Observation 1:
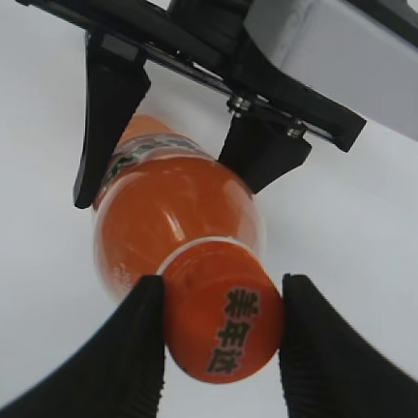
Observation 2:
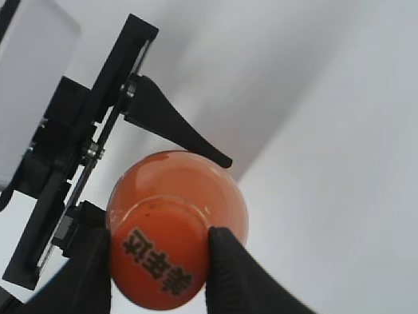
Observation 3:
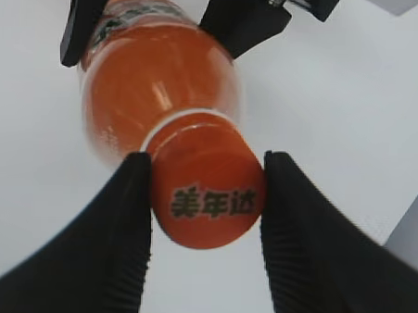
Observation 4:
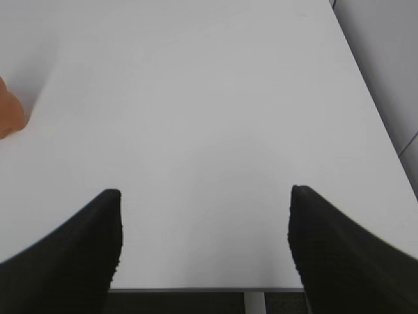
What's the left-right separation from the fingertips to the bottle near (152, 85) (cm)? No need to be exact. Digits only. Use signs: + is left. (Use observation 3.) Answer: 2
